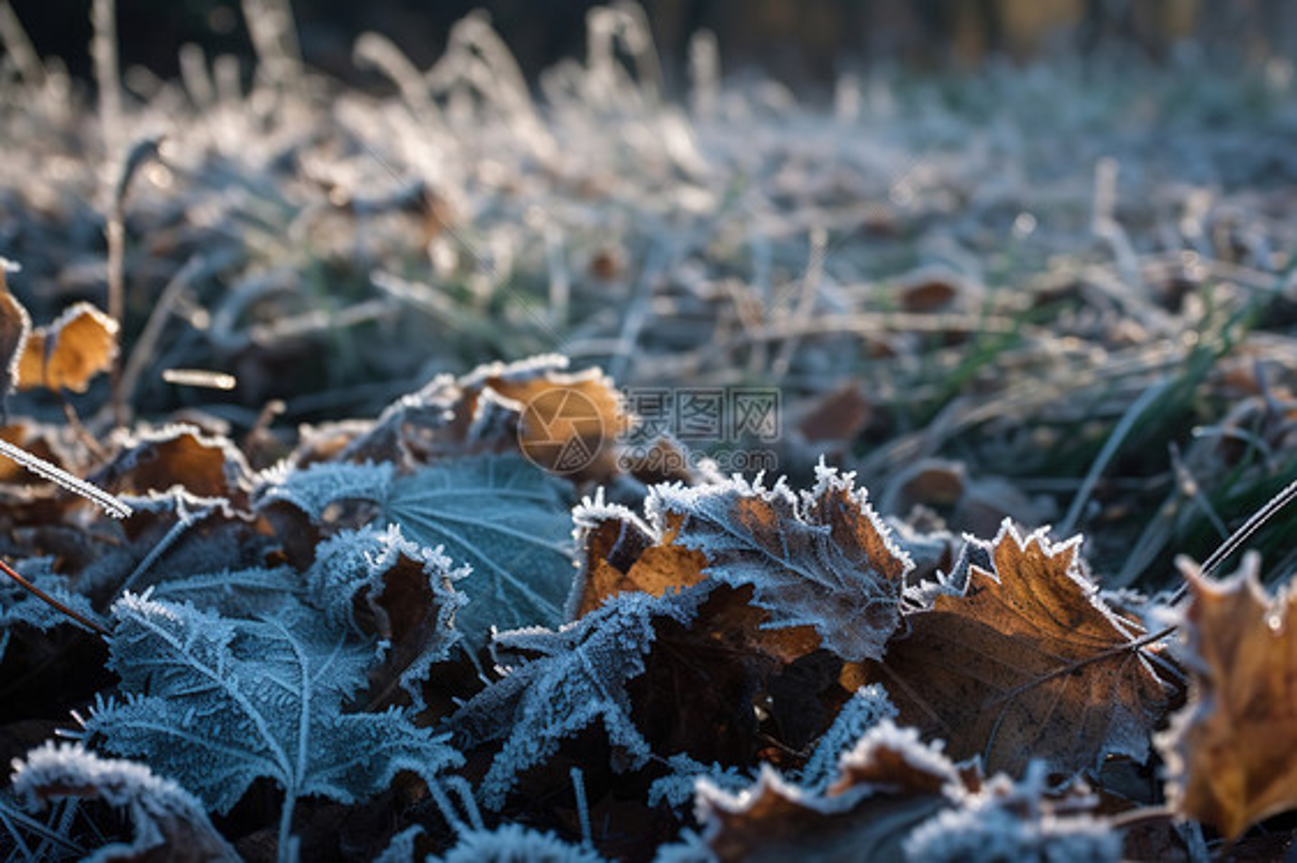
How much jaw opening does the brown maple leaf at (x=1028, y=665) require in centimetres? 6.3 centimetres
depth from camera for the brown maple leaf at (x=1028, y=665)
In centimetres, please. 32.6 centimetres
